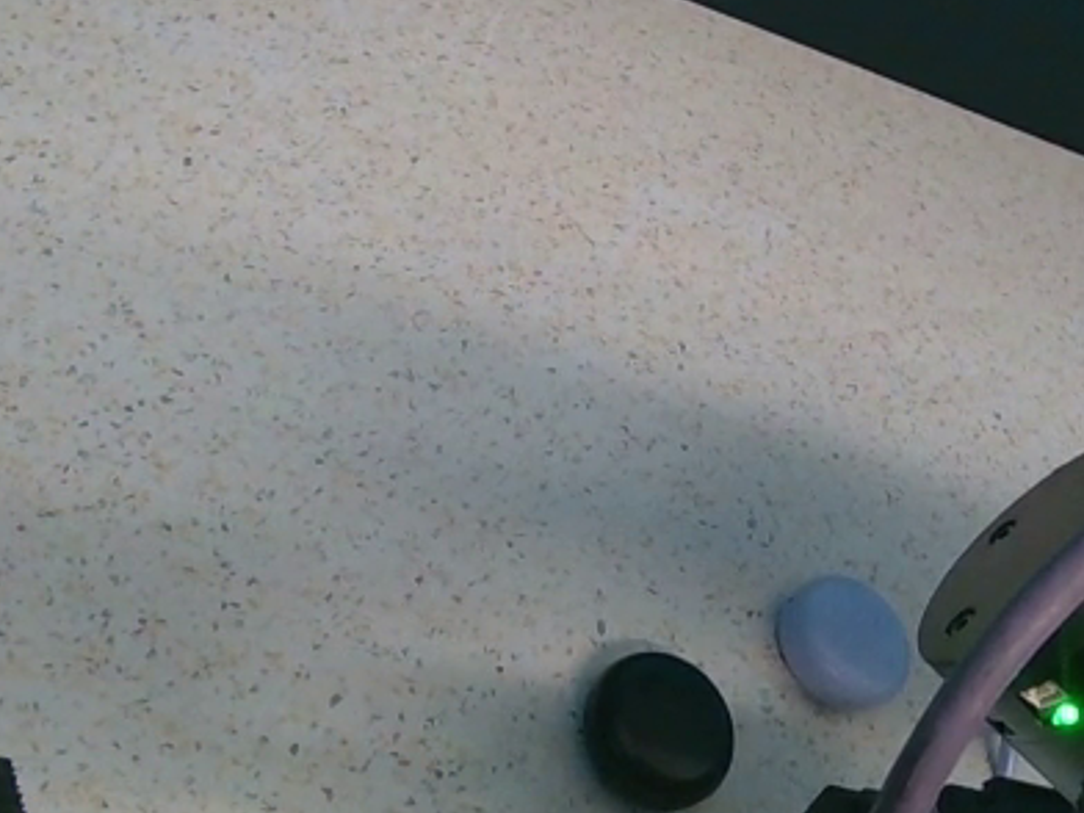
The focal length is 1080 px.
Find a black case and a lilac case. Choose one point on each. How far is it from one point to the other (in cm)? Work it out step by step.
Black case: pixel (653, 728), depth ≈ 32.8 cm
Lilac case: pixel (842, 642), depth ≈ 37.5 cm
Gap in the image plane ≈ 7.3 cm
Depth gap = 37.5 - 32.8 = 4.7 cm
Straight-line distance = √(gap in the image plane² + depth gap²) = √(7.3² + 4.7²) = 8.7 cm
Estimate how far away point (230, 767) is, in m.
0.296
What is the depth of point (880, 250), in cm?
55.1
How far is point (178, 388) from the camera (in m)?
0.356
